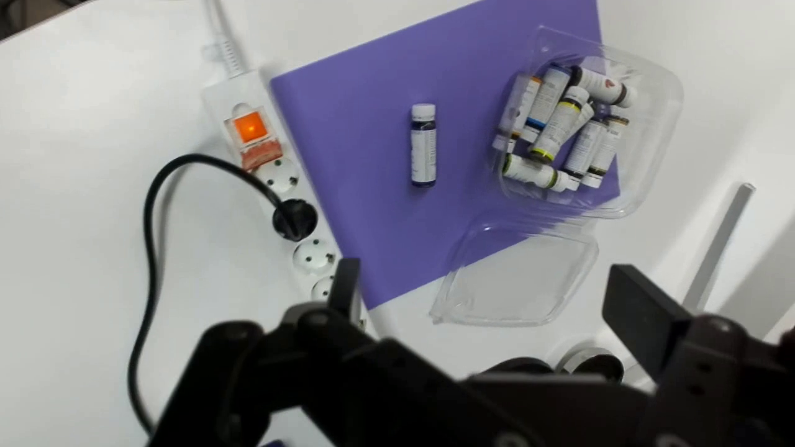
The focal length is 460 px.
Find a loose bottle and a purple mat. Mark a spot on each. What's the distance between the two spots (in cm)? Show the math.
Loose bottle: pixel (423, 145), depth ≈ 43.0 cm
Purple mat: pixel (372, 156), depth ≈ 44.4 cm
Difference across the image ≈ 4.9 cm
Depth difference = 44.4 - 43.0 = 1.4 cm
Straight-line distance = √(difference across the image² + depth difference²) = √(4.9² + 1.4²) = 5.1 cm
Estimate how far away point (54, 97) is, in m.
0.36
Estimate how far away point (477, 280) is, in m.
0.53
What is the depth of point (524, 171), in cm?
46.8
